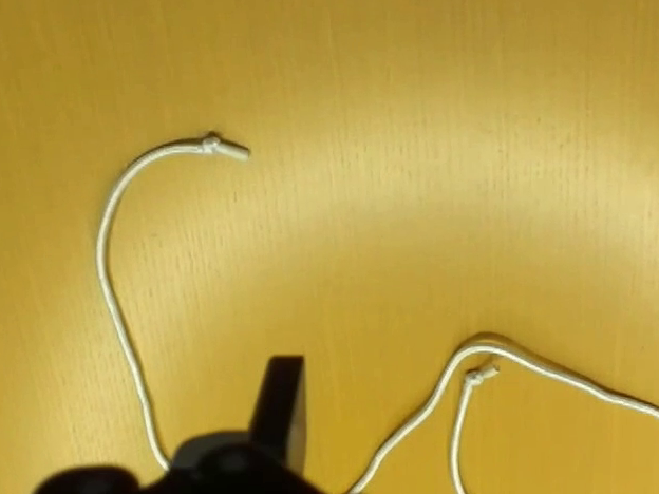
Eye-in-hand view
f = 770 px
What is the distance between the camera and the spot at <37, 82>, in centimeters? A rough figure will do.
52 centimeters from the camera.
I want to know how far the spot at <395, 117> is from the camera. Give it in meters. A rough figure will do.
Looks like 0.51 meters.
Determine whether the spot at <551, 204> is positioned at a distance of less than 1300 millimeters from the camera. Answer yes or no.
Yes
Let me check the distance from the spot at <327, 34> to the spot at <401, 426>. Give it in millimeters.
Best guess: 294 millimeters.
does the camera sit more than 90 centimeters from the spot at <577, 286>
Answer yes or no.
No
